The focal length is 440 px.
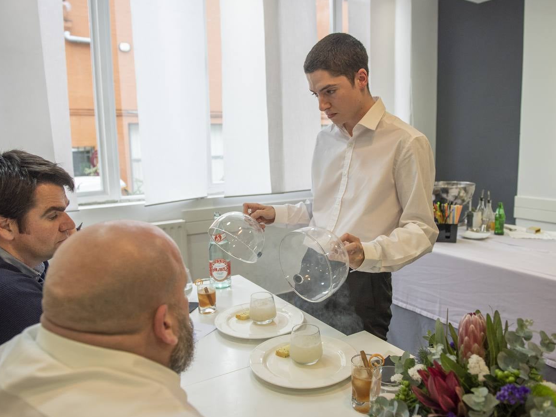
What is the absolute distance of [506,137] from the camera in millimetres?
3821

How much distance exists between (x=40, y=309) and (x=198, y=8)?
2.31 metres

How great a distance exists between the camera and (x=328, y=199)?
5.96ft

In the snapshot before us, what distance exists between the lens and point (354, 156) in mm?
1712

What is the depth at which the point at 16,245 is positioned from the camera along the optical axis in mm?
1280

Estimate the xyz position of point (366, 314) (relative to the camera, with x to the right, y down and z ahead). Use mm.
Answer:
(336, 404, 1672)

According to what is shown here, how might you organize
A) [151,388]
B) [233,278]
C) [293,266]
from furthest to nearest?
[233,278], [293,266], [151,388]

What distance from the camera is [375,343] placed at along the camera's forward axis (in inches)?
52.3

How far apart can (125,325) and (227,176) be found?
8.18 ft

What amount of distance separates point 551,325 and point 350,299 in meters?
1.00

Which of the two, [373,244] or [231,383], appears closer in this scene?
[231,383]

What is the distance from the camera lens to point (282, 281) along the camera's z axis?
3.48m

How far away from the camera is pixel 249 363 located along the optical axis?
120 centimetres

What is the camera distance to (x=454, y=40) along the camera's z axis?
4128mm

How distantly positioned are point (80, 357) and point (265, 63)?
9.22 feet

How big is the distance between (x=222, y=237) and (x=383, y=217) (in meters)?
0.61

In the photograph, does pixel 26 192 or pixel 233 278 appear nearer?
pixel 26 192

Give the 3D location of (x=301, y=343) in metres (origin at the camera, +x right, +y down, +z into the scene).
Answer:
(0.06, 0.35, 1.15)

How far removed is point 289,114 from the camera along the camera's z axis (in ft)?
10.8

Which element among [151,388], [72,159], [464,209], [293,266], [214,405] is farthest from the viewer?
[464,209]

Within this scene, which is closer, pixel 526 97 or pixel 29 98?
pixel 29 98

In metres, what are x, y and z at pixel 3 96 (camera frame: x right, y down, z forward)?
(-1.43, -0.58, 2.32)

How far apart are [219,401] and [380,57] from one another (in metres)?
3.40
